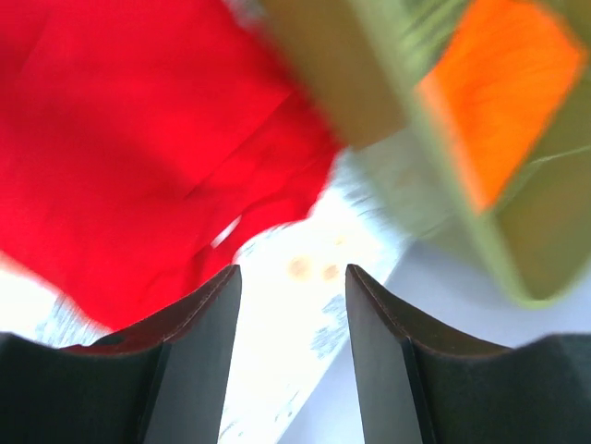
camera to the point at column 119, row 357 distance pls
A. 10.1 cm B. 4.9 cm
B
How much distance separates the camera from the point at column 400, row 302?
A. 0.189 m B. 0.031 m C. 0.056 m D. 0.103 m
D
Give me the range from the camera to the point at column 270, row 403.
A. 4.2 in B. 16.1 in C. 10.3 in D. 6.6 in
B
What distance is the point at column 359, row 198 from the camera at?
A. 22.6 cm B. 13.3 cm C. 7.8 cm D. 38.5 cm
D
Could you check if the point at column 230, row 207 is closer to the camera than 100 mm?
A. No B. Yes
A
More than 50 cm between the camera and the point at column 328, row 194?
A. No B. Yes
A
